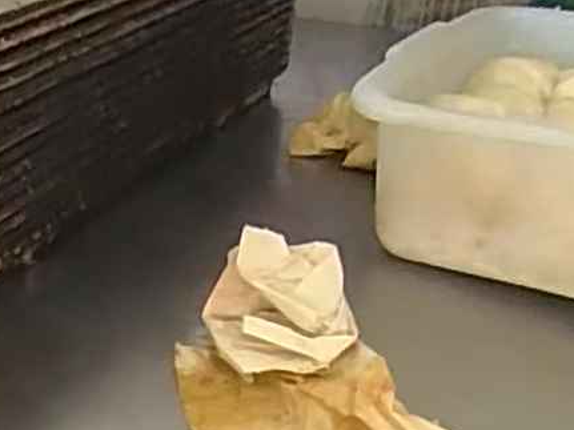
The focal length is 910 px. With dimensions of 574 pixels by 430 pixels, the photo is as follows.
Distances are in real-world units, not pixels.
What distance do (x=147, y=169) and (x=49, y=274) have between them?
0.116 m

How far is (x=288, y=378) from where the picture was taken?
1.323ft

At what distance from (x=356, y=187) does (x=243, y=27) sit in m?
0.145

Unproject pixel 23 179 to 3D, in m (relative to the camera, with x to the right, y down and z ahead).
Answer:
(-0.133, -0.019, 0.446)

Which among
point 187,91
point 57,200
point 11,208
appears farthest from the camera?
point 187,91

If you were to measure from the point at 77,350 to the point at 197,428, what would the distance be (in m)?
0.089

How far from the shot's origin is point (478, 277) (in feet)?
1.715

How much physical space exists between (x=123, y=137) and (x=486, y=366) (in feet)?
0.802

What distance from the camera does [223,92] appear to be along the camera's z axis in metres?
0.686

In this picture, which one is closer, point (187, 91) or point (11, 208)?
point (11, 208)

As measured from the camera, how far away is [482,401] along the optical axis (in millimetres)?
493

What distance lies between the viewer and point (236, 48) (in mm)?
696

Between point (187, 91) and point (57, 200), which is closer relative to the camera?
point (57, 200)

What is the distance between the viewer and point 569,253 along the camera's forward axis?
0.470 meters

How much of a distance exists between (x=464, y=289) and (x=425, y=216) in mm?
55

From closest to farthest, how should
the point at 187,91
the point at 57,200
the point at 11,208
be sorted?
the point at 11,208 < the point at 57,200 < the point at 187,91

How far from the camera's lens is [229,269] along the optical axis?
0.455 m

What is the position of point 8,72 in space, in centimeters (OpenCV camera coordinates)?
(-13.1, -6.7, 42.0)

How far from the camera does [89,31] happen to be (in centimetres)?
47.8

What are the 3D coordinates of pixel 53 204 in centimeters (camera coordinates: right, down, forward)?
(-12.7, -0.6, 48.3)

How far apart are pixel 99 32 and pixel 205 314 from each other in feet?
0.537

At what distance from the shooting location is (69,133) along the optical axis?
488 mm
